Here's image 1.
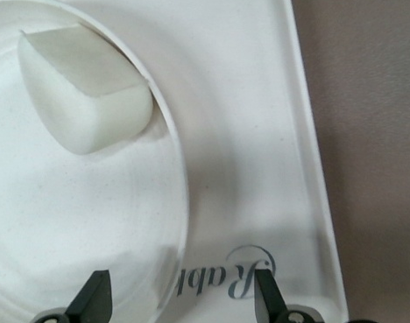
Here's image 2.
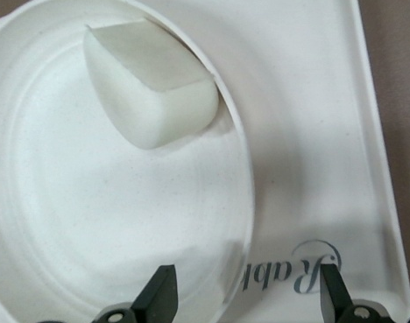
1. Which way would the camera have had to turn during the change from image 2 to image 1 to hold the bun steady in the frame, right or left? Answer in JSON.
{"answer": "left"}
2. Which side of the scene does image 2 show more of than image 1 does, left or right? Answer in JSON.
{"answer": "left"}
